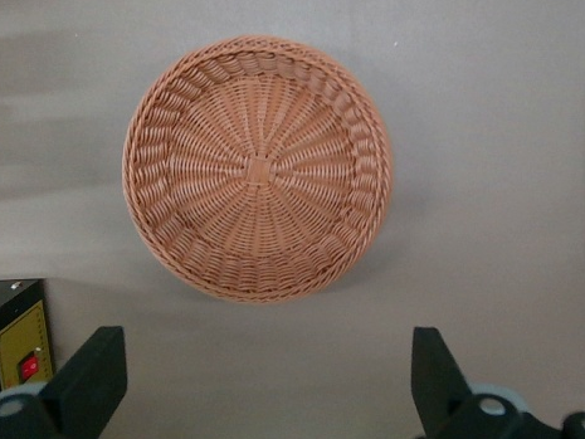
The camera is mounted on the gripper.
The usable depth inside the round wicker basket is 0.044 metres.
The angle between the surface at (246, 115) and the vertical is 88 degrees.
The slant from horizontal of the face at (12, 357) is 88 degrees.
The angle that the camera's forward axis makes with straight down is 14 degrees.
